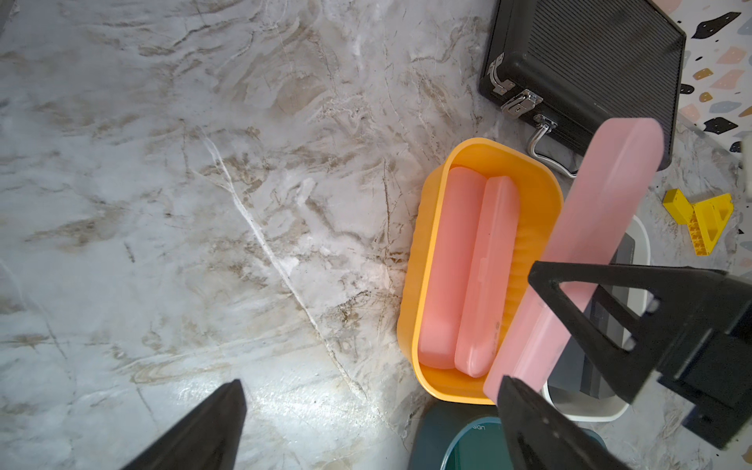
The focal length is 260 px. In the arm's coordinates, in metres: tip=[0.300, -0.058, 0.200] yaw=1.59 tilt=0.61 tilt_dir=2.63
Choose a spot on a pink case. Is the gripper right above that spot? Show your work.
Pink case: pixel (484, 297)
Spot straight below the gripper: (310, 306)
Offset right in the picture ~ 0.181 m
Offset up in the picture ~ 0.006 m
Picture right, in the arm's axes = (cos(yaw), sin(yaw)) = (cos(1.59), sin(1.59)) = (-0.019, 1.000)
Picture up, in the arm's axes = (-sin(yaw), cos(yaw)) = (-1.000, -0.019)
Move = offset right * picture right + offset up * picture up = 0.181 * (-0.019, 1.000) + 0.006 * (-1.000, -0.019) = (-0.009, 0.181) m
Goal = tip + move = (0.300, -0.058) + (-0.009, 0.181) = (0.291, 0.123) m
Distance to move = sqrt((-0.009)**2 + 0.181**2) = 0.181 m
Lined up (within 0.02 m)? 0.181 >= 0.02, so no
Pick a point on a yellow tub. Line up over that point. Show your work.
Yellow tub: pixel (481, 155)
Spot straight below the gripper: (310, 306)
Offset right in the picture ~ 0.174 m
Offset up in the picture ~ 0.150 m
Picture right, in the arm's axes = (cos(yaw), sin(yaw)) = (cos(1.59), sin(1.59)) = (-0.019, 1.000)
Picture up, in the arm's axes = (-sin(yaw), cos(yaw)) = (-1.000, -0.019)
Move = offset right * picture right + offset up * picture up = 0.174 * (-0.019, 1.000) + 0.150 * (-1.000, -0.019) = (-0.153, 0.171) m
Goal = tip + move = (0.300, -0.058) + (-0.153, 0.171) = (0.147, 0.113) m
Distance to move = sqrt((-0.153)**2 + 0.171**2) = 0.229 m
Lined up before moving (within 0.02 m)? 0.229 >= 0.02, so no
